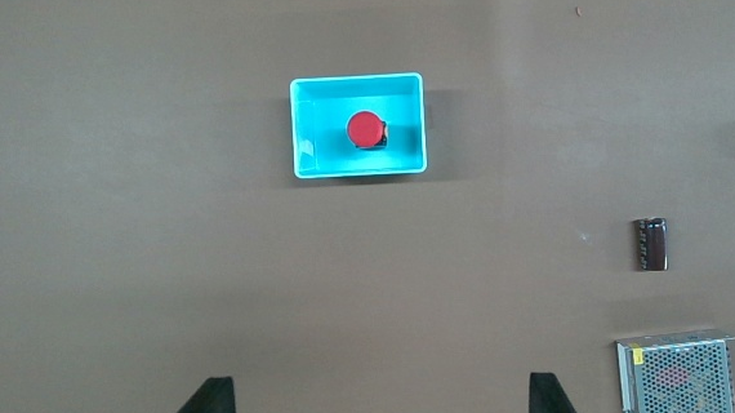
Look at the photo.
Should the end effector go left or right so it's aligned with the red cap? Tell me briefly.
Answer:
Looks like left.
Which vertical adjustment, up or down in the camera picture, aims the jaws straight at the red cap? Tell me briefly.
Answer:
Up, as the camera sees it.
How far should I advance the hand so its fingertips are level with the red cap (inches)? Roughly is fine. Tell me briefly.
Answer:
Around 15 inches forward.
